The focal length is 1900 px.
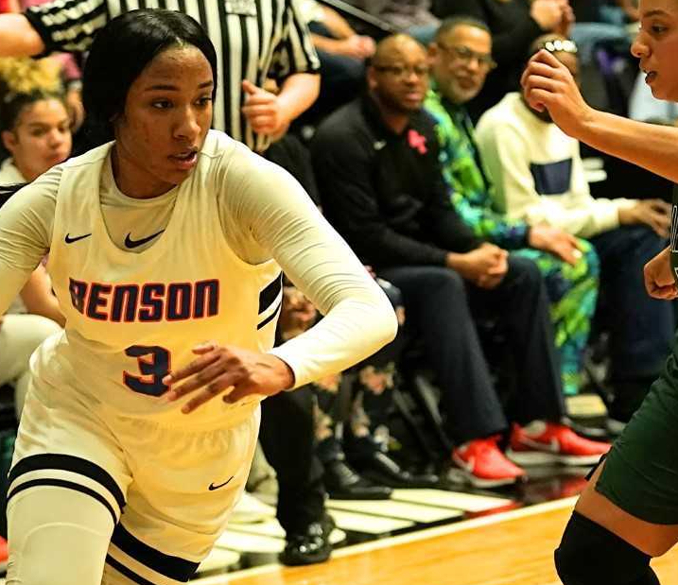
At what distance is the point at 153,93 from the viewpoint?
3.74 m

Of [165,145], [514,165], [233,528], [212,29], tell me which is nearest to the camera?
[165,145]

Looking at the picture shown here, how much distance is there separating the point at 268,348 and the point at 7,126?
3.35 metres

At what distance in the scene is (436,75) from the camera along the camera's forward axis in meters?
8.77

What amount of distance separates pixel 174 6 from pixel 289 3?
410mm

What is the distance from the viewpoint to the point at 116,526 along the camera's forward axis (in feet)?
12.8

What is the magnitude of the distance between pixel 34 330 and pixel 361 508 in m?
1.57

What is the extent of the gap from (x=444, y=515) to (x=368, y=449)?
690 mm

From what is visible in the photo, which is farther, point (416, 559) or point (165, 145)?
point (416, 559)

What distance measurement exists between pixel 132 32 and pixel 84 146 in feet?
1.39

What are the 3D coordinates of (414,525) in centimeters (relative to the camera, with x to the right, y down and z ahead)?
(29, 91, 736)

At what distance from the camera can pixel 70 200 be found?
152 inches

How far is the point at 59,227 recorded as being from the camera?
12.6 feet

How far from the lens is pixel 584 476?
26.6 ft

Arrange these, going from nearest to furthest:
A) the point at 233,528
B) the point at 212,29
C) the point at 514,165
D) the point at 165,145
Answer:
the point at 165,145
the point at 212,29
the point at 233,528
the point at 514,165

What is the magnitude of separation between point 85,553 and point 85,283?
1.79ft

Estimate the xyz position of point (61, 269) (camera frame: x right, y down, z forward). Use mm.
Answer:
(-562, -46, 3866)

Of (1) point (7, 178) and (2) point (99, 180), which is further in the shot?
(1) point (7, 178)

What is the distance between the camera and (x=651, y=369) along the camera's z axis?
8892 millimetres

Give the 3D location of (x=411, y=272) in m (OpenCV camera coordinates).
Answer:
(0.31, -0.08, 8.07)

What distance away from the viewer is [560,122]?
144 inches

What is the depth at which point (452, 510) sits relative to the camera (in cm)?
760

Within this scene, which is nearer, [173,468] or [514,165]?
[173,468]
